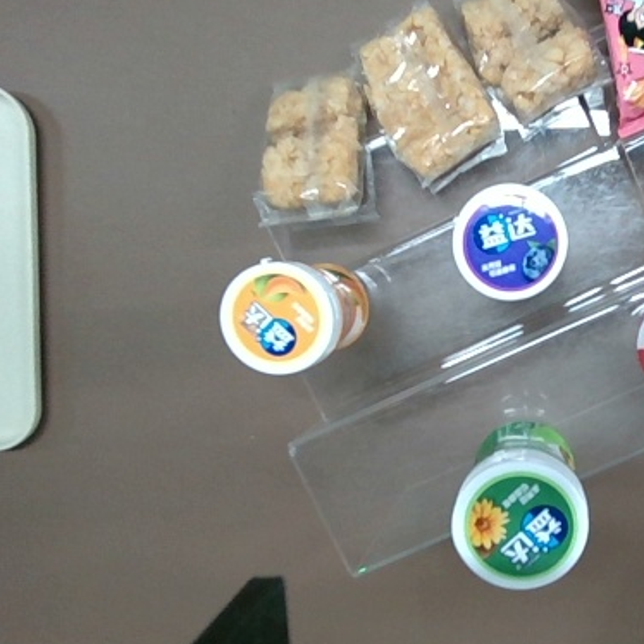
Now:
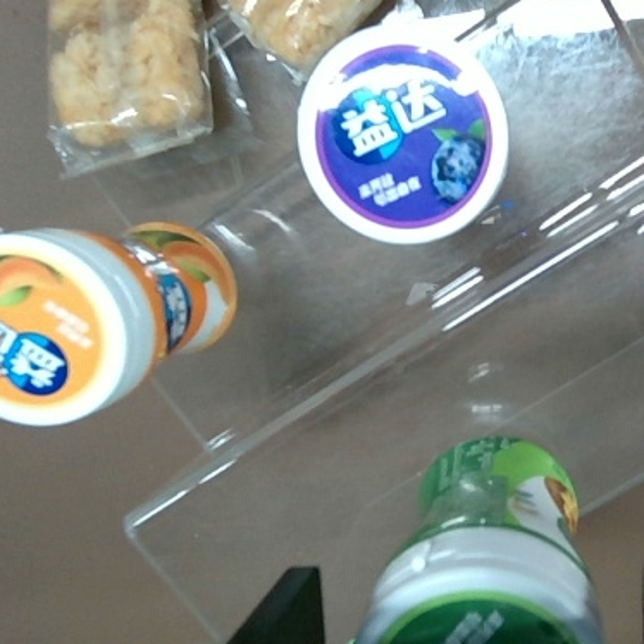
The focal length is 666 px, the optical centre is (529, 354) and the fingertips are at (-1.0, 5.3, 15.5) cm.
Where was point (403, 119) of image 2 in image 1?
[512, 233]
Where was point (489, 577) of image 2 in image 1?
[535, 467]
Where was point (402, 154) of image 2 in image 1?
[508, 251]
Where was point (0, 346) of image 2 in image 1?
[261, 324]
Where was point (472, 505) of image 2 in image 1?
[523, 441]
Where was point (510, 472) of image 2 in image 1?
[541, 438]
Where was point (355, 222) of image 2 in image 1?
[475, 284]
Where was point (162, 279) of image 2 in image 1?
[344, 300]
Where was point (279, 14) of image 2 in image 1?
[419, 143]
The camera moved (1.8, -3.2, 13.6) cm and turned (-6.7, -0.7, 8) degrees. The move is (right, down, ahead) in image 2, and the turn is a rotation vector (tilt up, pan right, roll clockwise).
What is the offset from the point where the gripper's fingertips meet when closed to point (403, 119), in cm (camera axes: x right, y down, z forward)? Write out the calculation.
Match in image 1: (512, 233)
Lens distortion: small
Corrected for the turn = (512, 233) rotated by (6.7, 0.7, -8) degrees = (497, 154)
Shift in x = 497 - 403 = 94 px
Pixels from centre = 497 - 529 = -32 px
Depth = (focal length * move right - pixels from centre * move ahead) / shift = (666 * 1.8 - (-32) * 13.6) / 94 = (1198.8 - (-435.2)) / 94 = 1634 / 94 = 17.4 cm
Right of the camera = (x - centre x) * depth / focal length = (403 - 529) * 17.4 / 666 = -3.3 cm
Down from the camera = (y - centre y) * depth / focal length = (119 - 354) * 17.4 / 666 = -6.1 cm
From the fingertips = (right, down, depth) - fingertips = (-3.3, -6.1, 17.4) - (-1.0, 5.3, 15.5) = (-2.3, -11.4, 1.9) cm
Would closing now pinch that exact spot? no
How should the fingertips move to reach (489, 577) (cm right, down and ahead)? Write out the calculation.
Match in image 1: (535, 467)
Lens distortion: small
Corrected for the turn = (535, 467) rotated by (6.7, 0.7, -8) degrees = (553, 386)
Shift in y = 386 - 577 = -191 px
Pixels from centre = 386 - 354 = 32 px
Depth = (focal length * move down - pixels from centre * move ahead) / shift = (666 * (-3.2) - 32 * 13.6) / (-191) = (-2131.2 - 435.2) / (-191) = -2566.4 / (-191) = 13.4 cm
Right of the camera = (x - centre x) * depth / focal length = (489 - 529) * 13.4 / 666 = -0.8 cm
Down from the camera = (y - centre y) * depth / focal length = (577 - 354) * 13.4 / 666 = 4.5 cm
From the fingertips = (right, down, depth) - fingertips = (-0.8, 4.5, 13.4) - (-1.0, 5.3, 15.5) = (0.2, -0.8, -2.1) cm
Would closing now pinch that exact spot? maybe
